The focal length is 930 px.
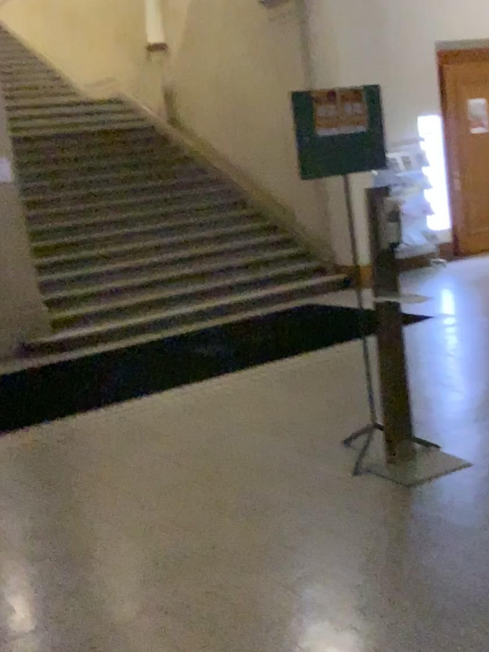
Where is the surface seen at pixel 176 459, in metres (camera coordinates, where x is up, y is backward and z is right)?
(-0.70, -4.89, -0.36)

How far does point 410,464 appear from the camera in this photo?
4323 mm

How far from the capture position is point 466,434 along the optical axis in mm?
4630

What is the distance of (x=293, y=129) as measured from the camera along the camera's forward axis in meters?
4.42

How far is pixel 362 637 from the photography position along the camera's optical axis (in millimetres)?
2891

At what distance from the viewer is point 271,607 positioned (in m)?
3.17

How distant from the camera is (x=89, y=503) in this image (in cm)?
442

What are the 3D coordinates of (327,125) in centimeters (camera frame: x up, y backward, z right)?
(96, -442, 40)

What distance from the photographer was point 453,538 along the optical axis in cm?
351

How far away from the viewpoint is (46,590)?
3542 millimetres

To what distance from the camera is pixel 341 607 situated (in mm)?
3103
